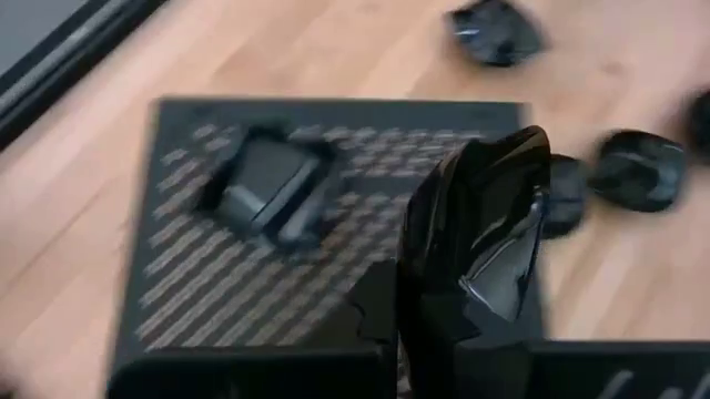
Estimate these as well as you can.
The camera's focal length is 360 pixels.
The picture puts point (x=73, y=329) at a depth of 33 centimeters.
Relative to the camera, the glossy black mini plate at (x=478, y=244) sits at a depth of 9 centimeters.
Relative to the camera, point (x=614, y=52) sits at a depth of 41 centimeters.
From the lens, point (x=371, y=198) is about 21 centimeters away.
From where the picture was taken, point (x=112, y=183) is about 37 centimeters away.
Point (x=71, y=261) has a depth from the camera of 35 centimeters.
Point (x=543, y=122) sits 39 centimeters from the camera.
